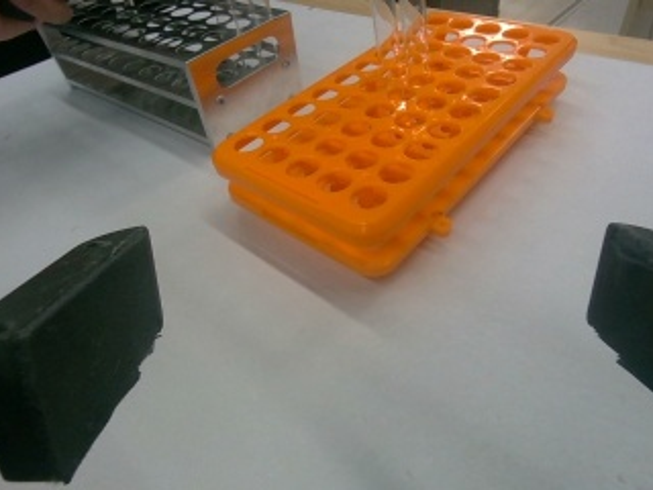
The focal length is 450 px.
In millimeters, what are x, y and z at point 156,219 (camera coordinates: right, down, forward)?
(-114, -17, 302)

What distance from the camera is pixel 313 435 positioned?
185 mm

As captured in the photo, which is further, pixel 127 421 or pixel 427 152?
pixel 427 152

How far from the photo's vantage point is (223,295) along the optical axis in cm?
24.7

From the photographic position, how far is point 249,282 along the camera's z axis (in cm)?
25.1

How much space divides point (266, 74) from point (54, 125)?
0.714ft

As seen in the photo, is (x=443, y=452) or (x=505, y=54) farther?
(x=505, y=54)

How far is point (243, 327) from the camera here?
0.752 ft

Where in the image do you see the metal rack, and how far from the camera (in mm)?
(176, 62), 301 mm

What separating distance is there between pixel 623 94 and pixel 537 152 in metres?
0.106

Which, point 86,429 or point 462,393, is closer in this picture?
point 86,429

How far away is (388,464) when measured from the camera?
0.173 meters

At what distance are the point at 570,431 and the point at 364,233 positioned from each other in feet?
0.381

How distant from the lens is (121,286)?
0.075 metres

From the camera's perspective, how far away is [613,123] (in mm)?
309

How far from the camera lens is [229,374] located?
0.211 metres

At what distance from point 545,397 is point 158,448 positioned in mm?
166

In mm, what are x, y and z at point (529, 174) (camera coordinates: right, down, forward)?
(132, -46, 283)

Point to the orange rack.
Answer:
(390, 131)
